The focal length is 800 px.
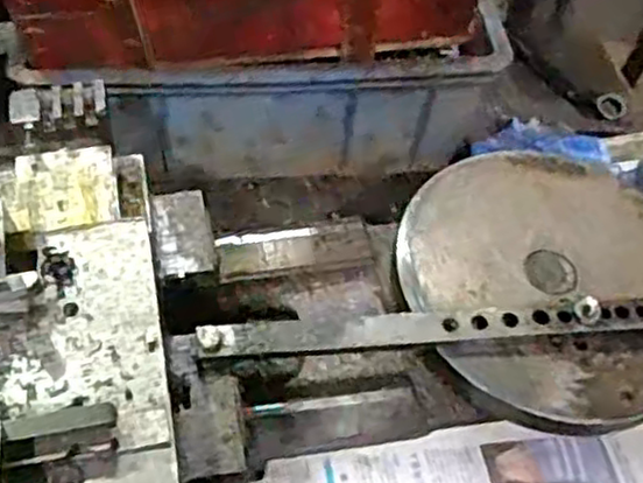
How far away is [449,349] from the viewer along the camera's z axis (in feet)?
1.695

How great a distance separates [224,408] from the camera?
19.26 inches

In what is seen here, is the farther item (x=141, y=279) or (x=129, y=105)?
(x=129, y=105)

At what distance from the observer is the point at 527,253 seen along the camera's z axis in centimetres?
56.6

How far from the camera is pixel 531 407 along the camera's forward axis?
50.8cm

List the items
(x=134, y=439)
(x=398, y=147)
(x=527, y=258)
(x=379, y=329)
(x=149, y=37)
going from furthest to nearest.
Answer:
(x=398, y=147), (x=149, y=37), (x=527, y=258), (x=379, y=329), (x=134, y=439)

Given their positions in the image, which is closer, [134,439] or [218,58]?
[134,439]

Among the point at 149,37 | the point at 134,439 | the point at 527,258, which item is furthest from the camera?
the point at 149,37

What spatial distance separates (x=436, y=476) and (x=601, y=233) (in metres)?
0.196

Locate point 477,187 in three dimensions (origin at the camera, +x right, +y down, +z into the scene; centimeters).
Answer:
(10.6, -3.9, 58.7)

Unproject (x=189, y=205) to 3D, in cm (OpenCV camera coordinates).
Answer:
(-9.3, -2.5, 56.0)

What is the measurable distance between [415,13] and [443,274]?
0.685ft

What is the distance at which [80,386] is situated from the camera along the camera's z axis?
0.424 meters

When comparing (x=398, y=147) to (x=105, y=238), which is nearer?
(x=105, y=238)

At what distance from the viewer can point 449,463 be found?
23.19 inches

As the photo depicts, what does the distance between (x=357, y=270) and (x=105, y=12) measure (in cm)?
27.4

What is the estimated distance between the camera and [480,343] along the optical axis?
0.525 metres

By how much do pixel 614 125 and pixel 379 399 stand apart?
1.417 ft

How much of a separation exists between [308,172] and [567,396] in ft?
1.047

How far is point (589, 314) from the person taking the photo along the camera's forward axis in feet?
1.704

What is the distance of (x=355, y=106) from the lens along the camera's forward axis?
716 mm

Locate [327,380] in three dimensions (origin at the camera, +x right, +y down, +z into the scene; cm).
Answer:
(0.2, 8.8, 53.6)

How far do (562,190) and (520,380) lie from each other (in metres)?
0.149
